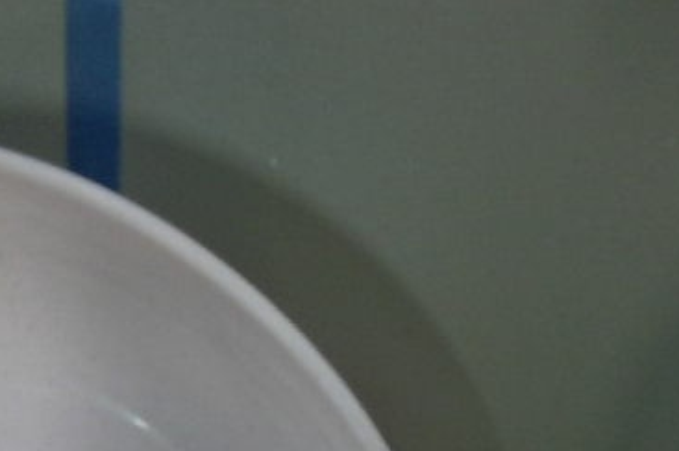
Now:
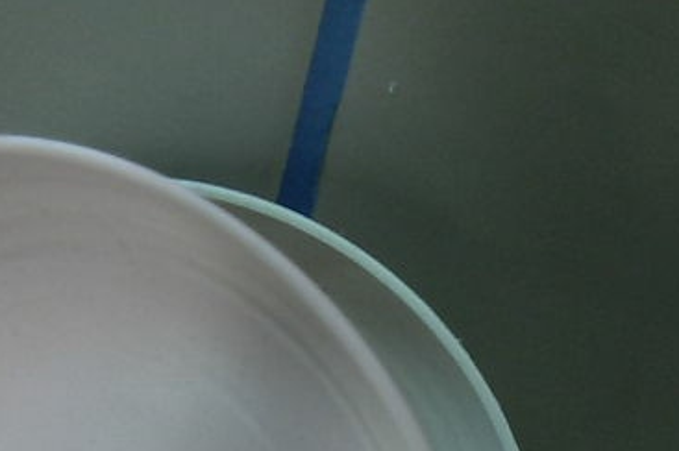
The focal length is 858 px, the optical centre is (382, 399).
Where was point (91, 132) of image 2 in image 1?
out of view
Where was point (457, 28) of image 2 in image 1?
out of view
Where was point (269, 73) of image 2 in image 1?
out of view
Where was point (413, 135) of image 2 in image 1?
out of view
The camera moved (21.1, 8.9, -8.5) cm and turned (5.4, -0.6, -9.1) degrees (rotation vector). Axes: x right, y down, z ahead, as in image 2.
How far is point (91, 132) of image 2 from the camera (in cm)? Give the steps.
Same point in image 1: out of view, so can't triangulate
Estimated depth ~ 23.0 cm
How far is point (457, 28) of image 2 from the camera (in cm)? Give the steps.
Same point in image 1: out of view, so can't triangulate
Estimated depth ~ 21.5 cm
